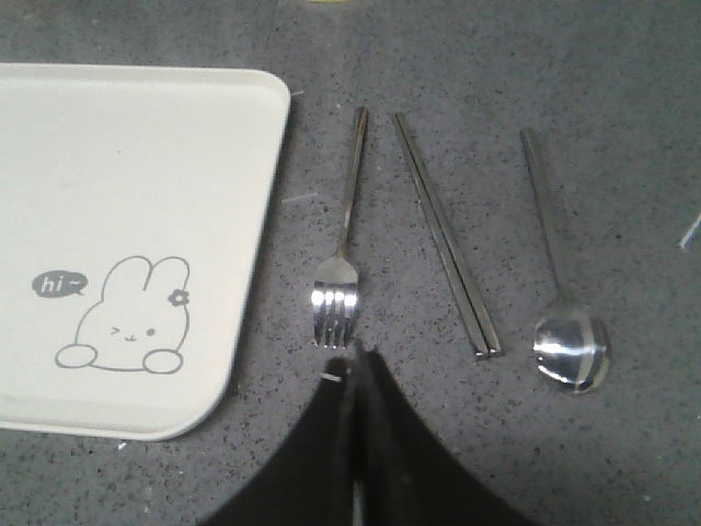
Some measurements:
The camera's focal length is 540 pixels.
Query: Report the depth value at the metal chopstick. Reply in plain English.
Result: It's roughly 289 mm from the lens.
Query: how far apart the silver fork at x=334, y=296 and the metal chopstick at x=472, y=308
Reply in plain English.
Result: About 75 mm apart.
